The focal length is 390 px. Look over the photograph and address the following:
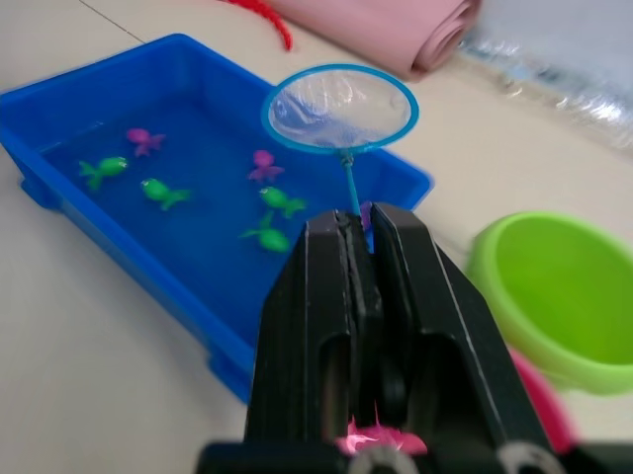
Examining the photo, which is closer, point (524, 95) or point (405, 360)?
point (405, 360)

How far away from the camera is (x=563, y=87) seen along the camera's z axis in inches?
21.79

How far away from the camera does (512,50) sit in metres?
0.573

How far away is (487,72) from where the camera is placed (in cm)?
57.6

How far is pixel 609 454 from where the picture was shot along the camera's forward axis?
53 mm

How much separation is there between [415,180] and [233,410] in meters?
0.206

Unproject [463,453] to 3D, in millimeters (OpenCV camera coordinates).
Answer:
(22, 33, 58)

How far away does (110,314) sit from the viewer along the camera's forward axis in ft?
0.906

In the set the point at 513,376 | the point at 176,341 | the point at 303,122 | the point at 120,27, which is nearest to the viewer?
the point at 513,376

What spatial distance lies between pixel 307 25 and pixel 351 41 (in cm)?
8.1

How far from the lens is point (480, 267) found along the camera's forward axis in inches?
8.76

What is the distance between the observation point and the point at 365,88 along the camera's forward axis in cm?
20.4

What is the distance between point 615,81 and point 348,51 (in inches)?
14.82

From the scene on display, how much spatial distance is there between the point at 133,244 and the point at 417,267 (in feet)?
0.690

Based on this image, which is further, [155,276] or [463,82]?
[463,82]

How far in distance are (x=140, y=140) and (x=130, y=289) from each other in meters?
0.145

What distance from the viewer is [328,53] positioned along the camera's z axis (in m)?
0.548

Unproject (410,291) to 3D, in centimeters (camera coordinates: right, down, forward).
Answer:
(1.5, 0.9, 6.2)

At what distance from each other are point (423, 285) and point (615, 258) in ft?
0.805

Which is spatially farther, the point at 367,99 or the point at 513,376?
the point at 367,99

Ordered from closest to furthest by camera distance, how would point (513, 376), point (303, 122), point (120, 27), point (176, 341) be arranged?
point (513, 376) < point (303, 122) < point (176, 341) < point (120, 27)

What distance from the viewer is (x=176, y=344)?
26.7 cm

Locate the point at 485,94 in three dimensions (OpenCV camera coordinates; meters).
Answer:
(0.240, -0.200, 0.548)
